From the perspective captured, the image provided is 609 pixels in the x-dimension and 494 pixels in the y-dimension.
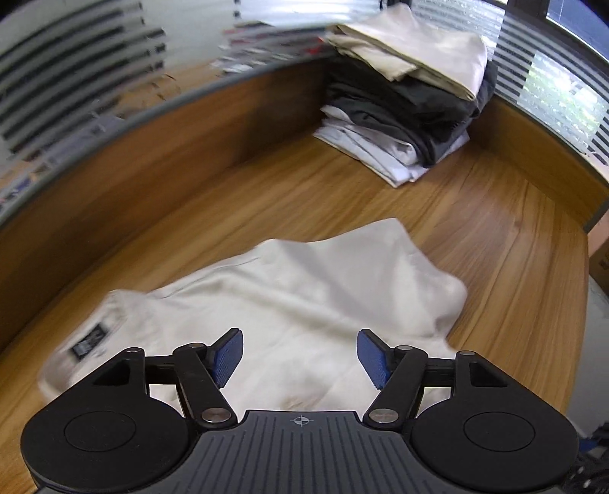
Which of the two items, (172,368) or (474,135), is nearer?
(172,368)

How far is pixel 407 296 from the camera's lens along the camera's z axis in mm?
250

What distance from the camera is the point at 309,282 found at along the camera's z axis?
25.6 cm

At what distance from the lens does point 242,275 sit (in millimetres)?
259

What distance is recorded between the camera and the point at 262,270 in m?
0.261

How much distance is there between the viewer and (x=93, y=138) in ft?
0.626

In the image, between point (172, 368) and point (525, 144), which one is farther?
point (525, 144)

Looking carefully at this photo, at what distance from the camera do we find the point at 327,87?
0.355 metres

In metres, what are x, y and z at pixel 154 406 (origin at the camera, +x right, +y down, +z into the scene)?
(-0.035, 0.034, 0.056)

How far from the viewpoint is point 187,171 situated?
0.983 feet

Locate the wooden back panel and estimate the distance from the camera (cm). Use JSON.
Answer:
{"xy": [152, 160], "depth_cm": 25.5}

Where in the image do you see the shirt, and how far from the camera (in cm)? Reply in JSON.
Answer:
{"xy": [304, 300], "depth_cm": 25.0}

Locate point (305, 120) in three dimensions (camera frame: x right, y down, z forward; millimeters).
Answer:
(6, -217, 388)

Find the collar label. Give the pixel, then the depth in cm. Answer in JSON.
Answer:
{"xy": [86, 344], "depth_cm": 20.5}

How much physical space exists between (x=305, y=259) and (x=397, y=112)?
0.680 feet

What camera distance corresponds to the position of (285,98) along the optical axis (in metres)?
0.334

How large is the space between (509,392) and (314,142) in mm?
395

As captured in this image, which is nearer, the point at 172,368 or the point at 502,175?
the point at 172,368

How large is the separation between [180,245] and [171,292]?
58 mm

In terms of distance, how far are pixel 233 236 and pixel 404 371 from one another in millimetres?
241
